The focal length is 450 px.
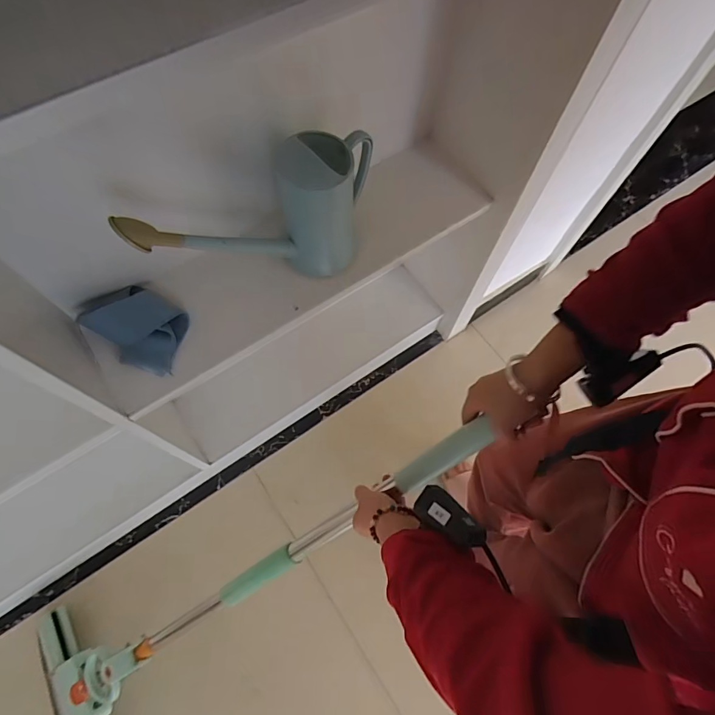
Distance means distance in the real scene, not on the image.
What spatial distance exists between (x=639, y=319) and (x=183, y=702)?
1.196 meters

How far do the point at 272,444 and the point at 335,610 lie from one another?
461mm

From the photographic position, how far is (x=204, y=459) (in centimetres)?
112.3

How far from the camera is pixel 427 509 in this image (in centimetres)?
43.6

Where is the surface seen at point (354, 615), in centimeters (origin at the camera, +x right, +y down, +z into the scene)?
(-0.8, 64.3, 111.3)

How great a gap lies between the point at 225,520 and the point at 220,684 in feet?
1.199

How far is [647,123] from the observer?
3.088ft

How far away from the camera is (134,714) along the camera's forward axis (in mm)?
974

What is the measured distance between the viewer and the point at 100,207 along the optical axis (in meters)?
0.642

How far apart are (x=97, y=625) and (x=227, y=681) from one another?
0.331m

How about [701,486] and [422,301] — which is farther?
[422,301]

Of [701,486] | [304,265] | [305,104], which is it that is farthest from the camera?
[304,265]

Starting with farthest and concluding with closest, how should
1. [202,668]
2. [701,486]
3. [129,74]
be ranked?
1. [202,668]
2. [129,74]
3. [701,486]

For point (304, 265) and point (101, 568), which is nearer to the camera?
point (304, 265)

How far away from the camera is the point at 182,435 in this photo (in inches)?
42.08

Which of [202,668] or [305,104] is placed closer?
[305,104]

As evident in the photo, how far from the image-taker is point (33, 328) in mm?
698

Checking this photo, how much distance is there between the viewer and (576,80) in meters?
0.639

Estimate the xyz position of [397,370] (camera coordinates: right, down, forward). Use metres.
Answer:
(0.125, 0.041, 1.405)

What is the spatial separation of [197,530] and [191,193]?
88.0 cm

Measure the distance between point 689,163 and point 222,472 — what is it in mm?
2148

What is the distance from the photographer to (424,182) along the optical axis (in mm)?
921

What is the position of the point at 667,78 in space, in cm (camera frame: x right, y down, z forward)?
(57.3, -51.6, 82.5)
